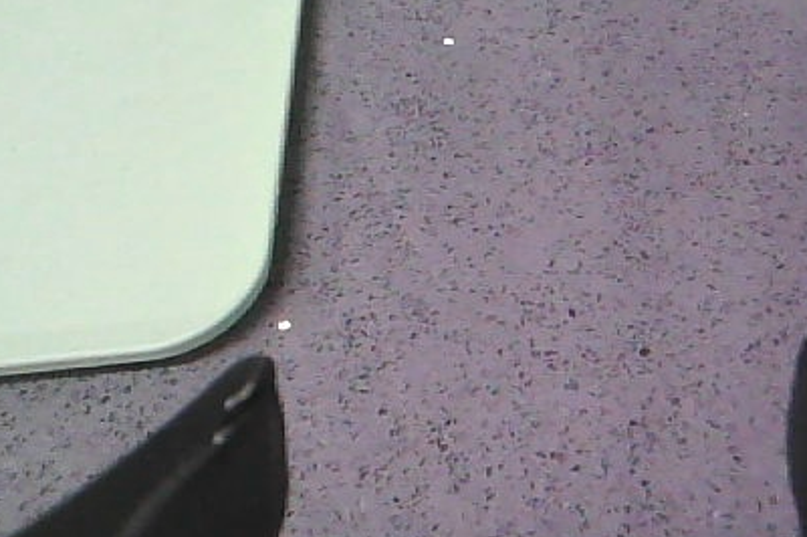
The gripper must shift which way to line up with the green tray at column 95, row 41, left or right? Left.
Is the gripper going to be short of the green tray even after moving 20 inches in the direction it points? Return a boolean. False
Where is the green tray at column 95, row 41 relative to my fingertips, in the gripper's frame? Left by 7.5 inches, down by 1.4 inches and forward by 12.4 inches.
